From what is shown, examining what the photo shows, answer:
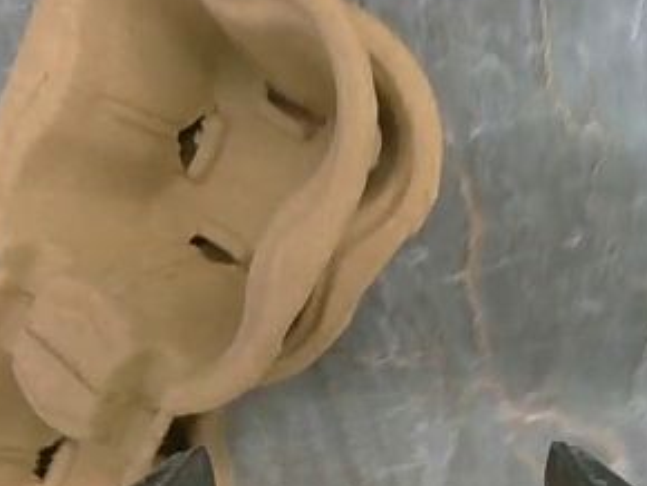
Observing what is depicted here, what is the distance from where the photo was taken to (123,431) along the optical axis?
0.716 ft

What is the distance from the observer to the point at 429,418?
0.924 ft

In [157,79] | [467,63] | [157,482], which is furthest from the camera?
[467,63]

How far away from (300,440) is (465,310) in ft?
0.236

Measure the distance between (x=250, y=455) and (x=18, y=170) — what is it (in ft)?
0.403

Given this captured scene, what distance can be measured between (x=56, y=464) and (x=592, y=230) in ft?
0.589

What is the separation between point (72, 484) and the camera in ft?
0.906

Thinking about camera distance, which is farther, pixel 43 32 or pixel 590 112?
pixel 590 112

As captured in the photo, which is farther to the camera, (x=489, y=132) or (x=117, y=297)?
(x=489, y=132)

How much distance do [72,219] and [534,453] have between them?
15.9cm

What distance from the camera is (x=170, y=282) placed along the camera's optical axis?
22.9 centimetres

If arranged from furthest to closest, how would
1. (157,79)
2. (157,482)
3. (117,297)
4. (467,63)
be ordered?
(467,63), (157,79), (117,297), (157,482)

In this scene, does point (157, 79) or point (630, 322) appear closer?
point (157, 79)

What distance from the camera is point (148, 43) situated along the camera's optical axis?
23.2cm

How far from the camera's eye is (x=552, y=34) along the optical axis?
25.3 cm

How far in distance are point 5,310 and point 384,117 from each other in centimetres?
11.3

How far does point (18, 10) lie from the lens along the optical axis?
282mm

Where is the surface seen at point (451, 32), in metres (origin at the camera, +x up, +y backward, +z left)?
(0.060, -0.258, -0.037)

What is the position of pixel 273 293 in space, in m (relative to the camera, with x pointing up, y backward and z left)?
(-0.011, -0.184, 0.010)

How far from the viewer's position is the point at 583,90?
0.254 metres

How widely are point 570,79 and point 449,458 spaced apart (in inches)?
4.91

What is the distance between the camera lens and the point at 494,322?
0.890 feet

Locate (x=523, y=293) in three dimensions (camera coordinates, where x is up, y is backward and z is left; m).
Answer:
(-0.016, -0.268, -0.062)
